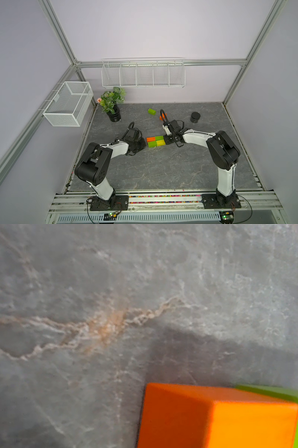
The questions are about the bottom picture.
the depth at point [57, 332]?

Roughly 7.8 cm

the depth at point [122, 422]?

Roughly 9.8 cm

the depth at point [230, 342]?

Roughly 14.1 cm

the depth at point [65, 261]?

Roughly 7.9 cm

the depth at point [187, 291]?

Roughly 11.8 cm

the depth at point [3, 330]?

Roughly 6.7 cm

